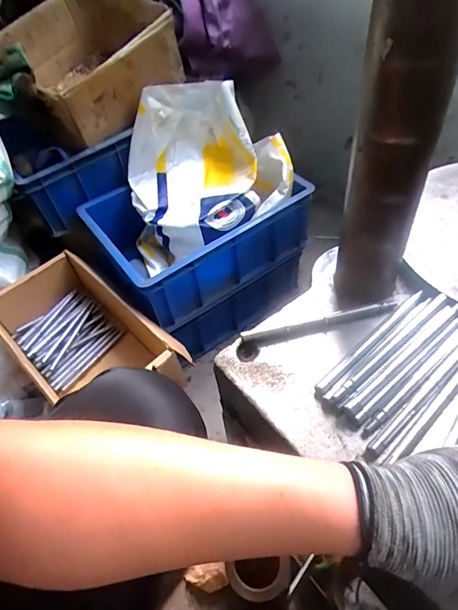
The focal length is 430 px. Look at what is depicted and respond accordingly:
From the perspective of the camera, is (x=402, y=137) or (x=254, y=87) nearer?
(x=402, y=137)

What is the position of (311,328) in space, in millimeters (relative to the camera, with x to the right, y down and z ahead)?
(86, 25, 448)

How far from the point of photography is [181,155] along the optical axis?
0.930 m

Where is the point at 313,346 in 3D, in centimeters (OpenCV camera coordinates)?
(8.6, 4.2, 43.9)

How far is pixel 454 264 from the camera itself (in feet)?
1.494

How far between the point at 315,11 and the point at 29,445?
110.8 cm

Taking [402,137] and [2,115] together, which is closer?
[402,137]

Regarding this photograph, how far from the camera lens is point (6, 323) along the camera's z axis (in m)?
0.885

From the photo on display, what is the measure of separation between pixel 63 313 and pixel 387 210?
2.351ft

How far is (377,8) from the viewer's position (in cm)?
27.8

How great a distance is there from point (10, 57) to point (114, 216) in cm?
33.2

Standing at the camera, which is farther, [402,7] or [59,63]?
[59,63]

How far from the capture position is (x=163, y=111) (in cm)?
85.3

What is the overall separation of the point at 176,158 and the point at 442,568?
2.829 ft

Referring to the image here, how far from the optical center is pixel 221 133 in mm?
929

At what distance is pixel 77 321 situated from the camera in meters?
0.880

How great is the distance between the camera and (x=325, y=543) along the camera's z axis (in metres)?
0.263

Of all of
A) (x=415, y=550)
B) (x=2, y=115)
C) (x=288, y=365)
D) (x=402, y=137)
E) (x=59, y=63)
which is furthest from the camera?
(x=59, y=63)

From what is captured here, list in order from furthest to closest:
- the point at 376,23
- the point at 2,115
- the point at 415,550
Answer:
the point at 2,115 > the point at 376,23 > the point at 415,550

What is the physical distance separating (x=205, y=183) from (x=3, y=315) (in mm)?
489

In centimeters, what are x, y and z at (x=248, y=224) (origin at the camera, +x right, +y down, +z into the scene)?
(3.6, -15.0, 80.7)

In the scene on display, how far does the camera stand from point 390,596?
64.7cm

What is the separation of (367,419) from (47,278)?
0.721 meters
